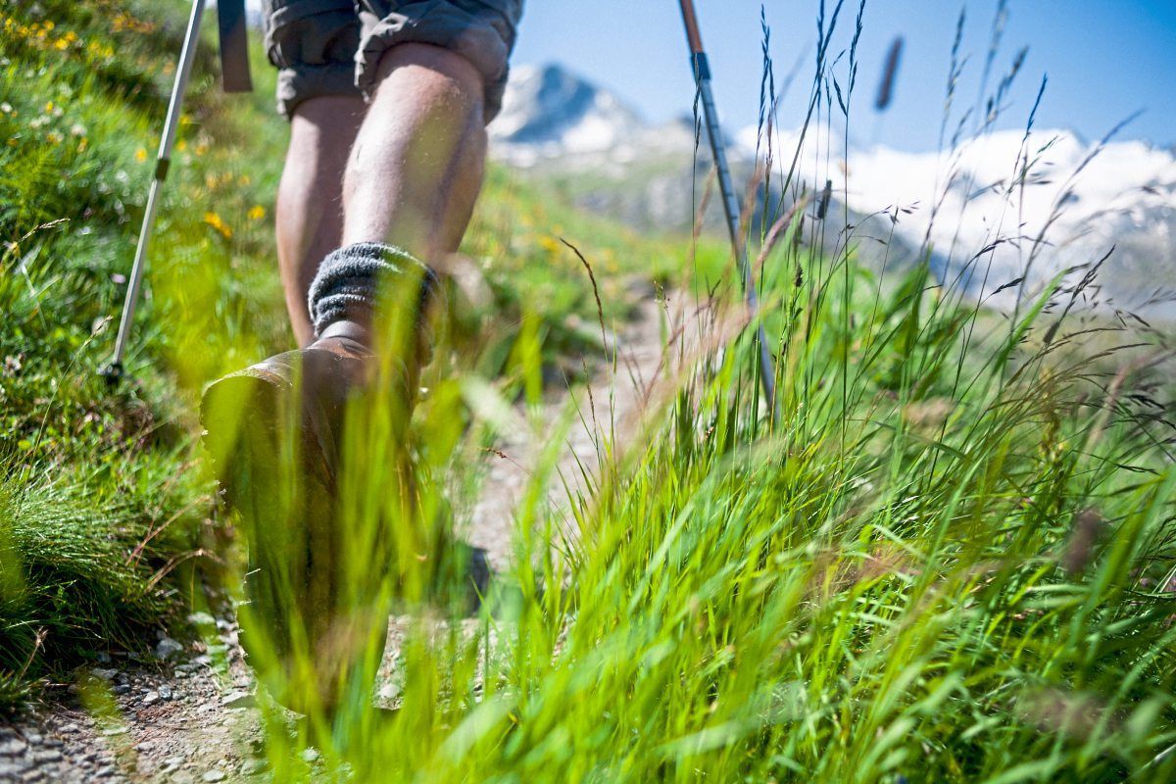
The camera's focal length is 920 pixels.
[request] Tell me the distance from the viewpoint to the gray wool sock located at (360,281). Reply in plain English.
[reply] Estimated at 81.0 centimetres.
